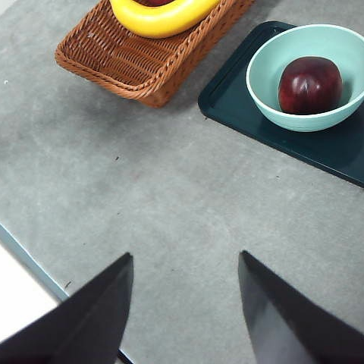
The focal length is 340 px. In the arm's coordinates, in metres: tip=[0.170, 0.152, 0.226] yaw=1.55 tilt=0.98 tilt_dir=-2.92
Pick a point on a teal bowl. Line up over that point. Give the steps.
Teal bowl: at (263, 59)
Going straight down, the gripper lands at: (265, 342)
Offset right in the picture ≈ 0.039 m
Offset up in the picture ≈ 0.269 m
Picture right, in the arm's axes = (cos(yaw), sin(yaw)) = (cos(1.55), sin(1.55)) = (0.021, 1.000)
Picture up, in the arm's axes = (-sin(yaw), cos(yaw)) = (-1.000, 0.021)
Move = offset right · picture right + offset up · picture up = 0.039 · (0.021, 1.000) + 0.269 · (-1.000, 0.021) = (-0.268, 0.045) m
Goal = tip + move = (0.170, 0.152) + (-0.268, 0.045) = (-0.098, 0.197) m
Distance to move = √((-0.268)² + 0.045²) = 0.272 m
Lined up before moving (within 0.02 m)? 0.272 ≥ 0.02, so no
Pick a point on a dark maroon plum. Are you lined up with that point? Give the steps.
Dark maroon plum: at (311, 85)
Going straight down, the gripper lands at: (265, 342)
Offset right in the picture ≈ 0.079 m
Offset up in the picture ≈ 0.213 m
Picture right, in the arm's axes = (cos(yaw), sin(yaw)) = (cos(1.55), sin(1.55)) = (0.021, 1.000)
Picture up, in the arm's axes = (-sin(yaw), cos(yaw)) = (-1.000, 0.021)
Move = offset right · picture right + offset up · picture up = 0.079 · (0.021, 1.000) + 0.213 · (-1.000, 0.021) = (-0.211, 0.083) m
Goal = tip + move = (0.170, 0.152) + (-0.211, 0.083) = (-0.041, 0.235) m
Distance to move = √((-0.211)² + 0.083²) = 0.227 m
Lined up (within 0.02 m)? 0.227 ≥ 0.02, so no
